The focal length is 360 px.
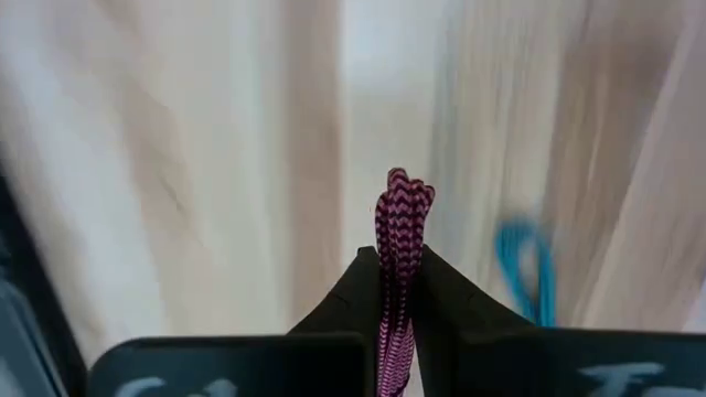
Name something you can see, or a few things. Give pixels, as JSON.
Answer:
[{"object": "red USB-C cable", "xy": [396, 238]}]

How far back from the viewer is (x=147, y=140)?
20.7 centimetres

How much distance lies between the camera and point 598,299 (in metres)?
0.19

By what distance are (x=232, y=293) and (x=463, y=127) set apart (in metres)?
0.18

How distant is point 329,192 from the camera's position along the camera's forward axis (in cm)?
19.6

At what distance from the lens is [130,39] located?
18.7cm

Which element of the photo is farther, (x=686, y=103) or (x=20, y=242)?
(x=20, y=242)

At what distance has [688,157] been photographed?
0.507 feet

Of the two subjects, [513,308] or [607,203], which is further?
[513,308]

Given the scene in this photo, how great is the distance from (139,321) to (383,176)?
8.61 inches

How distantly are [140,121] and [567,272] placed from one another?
0.25m

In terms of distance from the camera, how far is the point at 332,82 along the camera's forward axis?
0.17 meters

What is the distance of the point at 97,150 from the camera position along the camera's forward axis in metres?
0.22

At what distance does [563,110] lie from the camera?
0.519 ft

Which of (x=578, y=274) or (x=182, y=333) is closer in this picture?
(x=578, y=274)

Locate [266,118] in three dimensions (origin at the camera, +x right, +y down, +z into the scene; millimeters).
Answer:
(-47, -44, 188)

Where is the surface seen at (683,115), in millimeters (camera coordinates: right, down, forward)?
(138, -37, 149)
